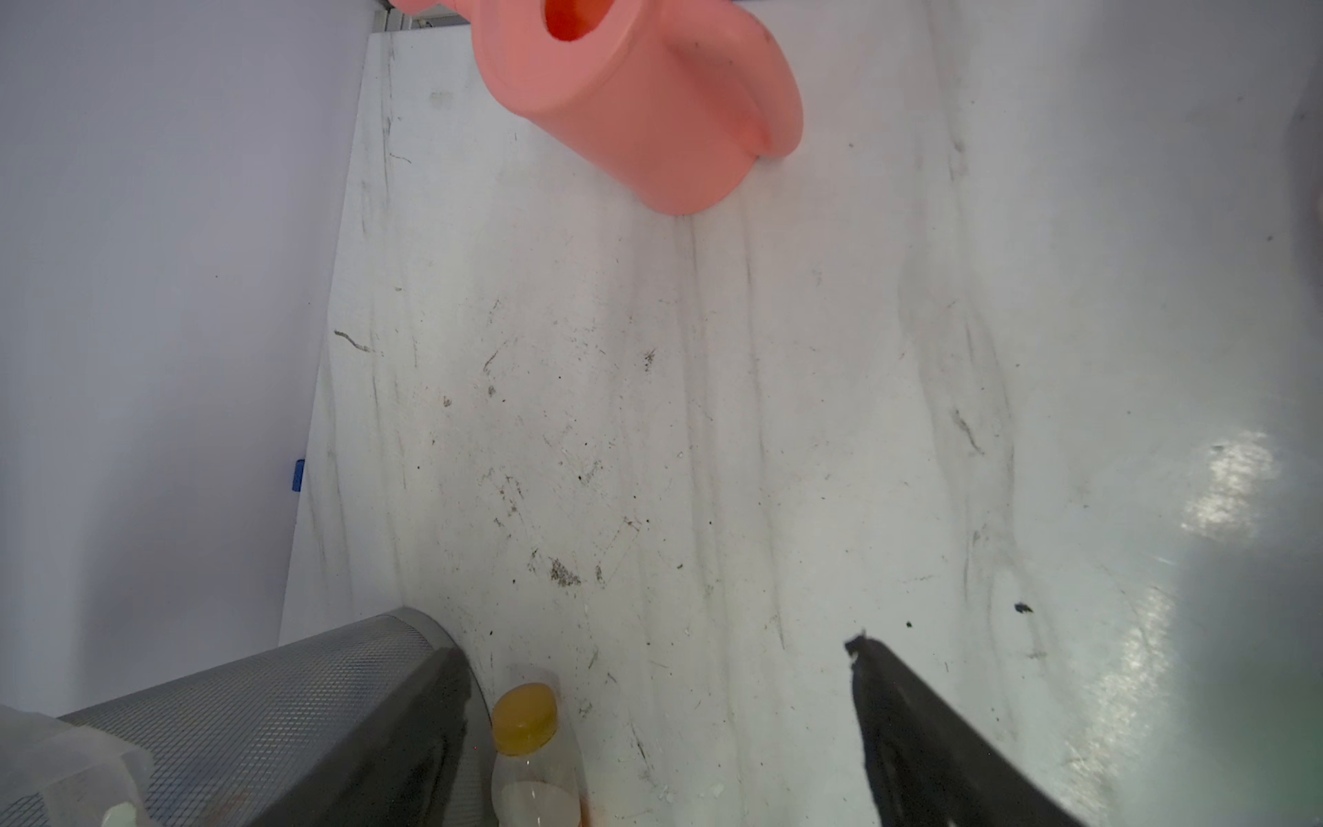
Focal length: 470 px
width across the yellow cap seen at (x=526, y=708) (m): 0.039
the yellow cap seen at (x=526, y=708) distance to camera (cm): 29.4
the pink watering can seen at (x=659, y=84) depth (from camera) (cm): 17.9
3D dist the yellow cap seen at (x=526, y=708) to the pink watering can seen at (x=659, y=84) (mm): 329
